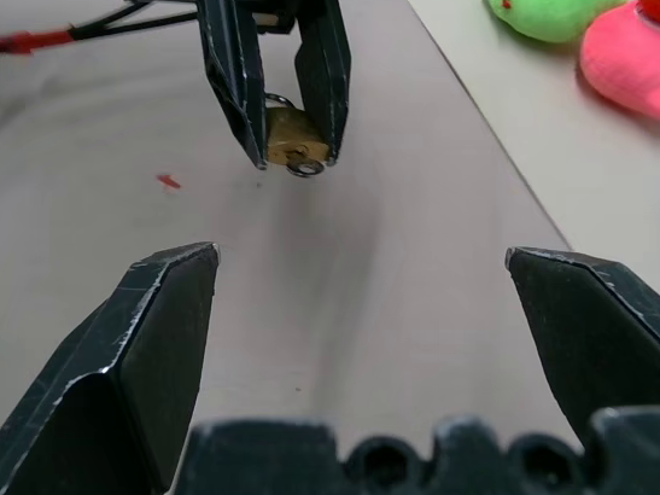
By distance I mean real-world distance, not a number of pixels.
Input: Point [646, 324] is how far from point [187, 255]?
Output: around 7.3 centimeters
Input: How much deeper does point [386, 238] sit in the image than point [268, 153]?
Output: around 11.3 centimeters
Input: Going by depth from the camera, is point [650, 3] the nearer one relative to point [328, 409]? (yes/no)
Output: no
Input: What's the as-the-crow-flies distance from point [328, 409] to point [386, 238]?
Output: around 9.9 centimeters
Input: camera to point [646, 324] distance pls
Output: around 6.5 centimeters
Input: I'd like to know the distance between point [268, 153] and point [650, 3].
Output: around 30.2 centimeters
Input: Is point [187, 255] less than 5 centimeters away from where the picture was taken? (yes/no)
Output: no
